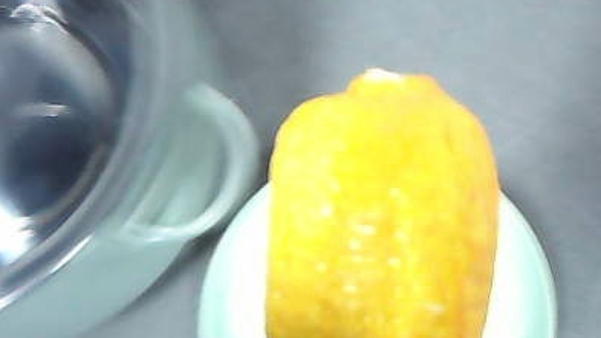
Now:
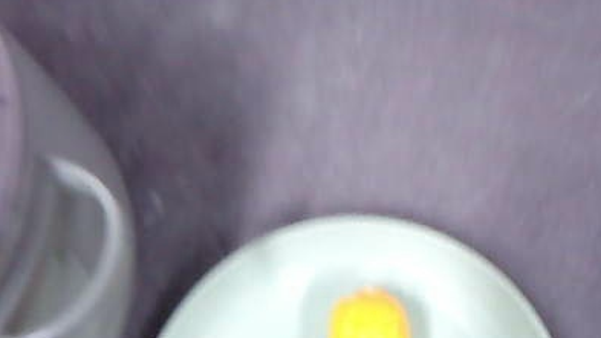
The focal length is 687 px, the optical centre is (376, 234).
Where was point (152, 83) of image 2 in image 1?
out of view
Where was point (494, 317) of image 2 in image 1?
[512, 253]
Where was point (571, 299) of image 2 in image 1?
[576, 247]
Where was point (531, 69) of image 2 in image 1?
[593, 32]
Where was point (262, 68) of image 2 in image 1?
out of view
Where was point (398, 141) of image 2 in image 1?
[461, 78]
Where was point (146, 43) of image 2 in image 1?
out of view
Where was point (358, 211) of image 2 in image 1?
hidden
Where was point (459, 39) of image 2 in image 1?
out of view
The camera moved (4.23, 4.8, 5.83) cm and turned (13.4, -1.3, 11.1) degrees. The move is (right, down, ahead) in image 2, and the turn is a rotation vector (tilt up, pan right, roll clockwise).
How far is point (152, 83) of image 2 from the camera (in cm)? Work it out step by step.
Match in image 1: out of view, so can't triangulate
Estimated depth ≈ 41.0 cm
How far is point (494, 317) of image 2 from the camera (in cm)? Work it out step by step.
Match in image 1: (512, 253)
Lens distortion: small
Without the rotation = (512, 253) rotated by (-13.4, 1.3, -11.1) degrees = (550, 388)
Disparity in y = 388 − 317 = 71 px
Pixels from centre = 388 − 234 = 154 px
Depth = (focal length × move down − pixels from centre × move ahead) / disparity = (687 × 4.8 − 154 × 5.83) / 71 = (3297.6 − 897.82) / 71 = 2399.78 / 71 = 33.8 cm
